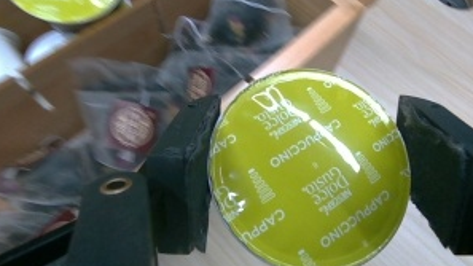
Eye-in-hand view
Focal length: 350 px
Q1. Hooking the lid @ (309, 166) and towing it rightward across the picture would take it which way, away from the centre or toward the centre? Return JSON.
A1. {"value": "away from the centre"}

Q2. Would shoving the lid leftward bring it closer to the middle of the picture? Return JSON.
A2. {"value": "yes"}

